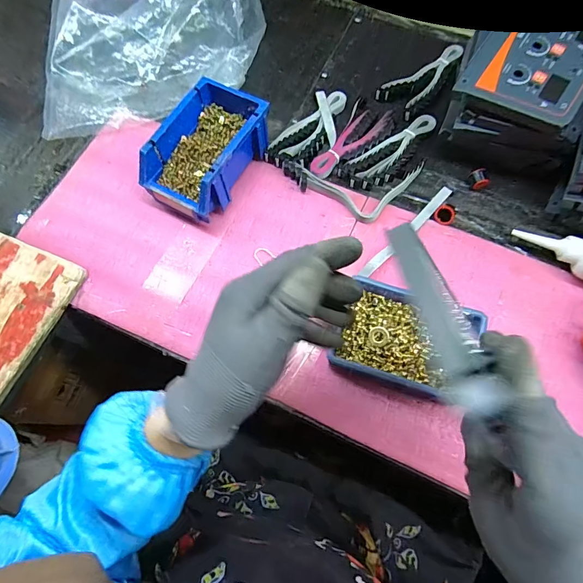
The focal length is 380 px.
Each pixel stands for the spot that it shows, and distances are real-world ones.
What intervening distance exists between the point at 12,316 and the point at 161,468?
31.4 centimetres

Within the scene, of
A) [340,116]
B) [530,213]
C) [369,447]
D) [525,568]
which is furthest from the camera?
[340,116]

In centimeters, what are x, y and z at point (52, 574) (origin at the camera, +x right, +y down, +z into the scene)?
(-15.4, 18.2, 24.5)

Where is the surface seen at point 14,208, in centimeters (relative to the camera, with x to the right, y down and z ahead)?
(-36.9, -11.0, 50.7)

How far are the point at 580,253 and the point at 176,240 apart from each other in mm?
474

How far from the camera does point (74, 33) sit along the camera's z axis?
0.595 meters

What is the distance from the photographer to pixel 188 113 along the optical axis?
18.95 inches

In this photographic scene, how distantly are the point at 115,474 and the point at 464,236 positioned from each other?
437 millimetres

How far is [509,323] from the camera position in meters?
0.431

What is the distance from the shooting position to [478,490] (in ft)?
0.720

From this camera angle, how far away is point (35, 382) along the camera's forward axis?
2.152ft

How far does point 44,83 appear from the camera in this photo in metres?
0.581

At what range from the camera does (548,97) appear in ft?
1.372

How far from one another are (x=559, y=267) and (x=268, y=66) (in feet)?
1.659

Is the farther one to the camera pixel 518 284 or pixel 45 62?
pixel 45 62

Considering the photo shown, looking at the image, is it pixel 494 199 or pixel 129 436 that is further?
pixel 494 199

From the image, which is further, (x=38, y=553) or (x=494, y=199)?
(x=494, y=199)

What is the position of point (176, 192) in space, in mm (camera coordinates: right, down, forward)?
(-142, -122, 470)

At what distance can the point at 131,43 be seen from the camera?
57.7 cm

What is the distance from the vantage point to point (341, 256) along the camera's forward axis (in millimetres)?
249

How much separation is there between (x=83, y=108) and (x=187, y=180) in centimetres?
22.7

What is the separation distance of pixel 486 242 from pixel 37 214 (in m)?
0.573

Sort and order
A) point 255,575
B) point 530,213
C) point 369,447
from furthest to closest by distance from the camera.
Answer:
1. point 530,213
2. point 369,447
3. point 255,575
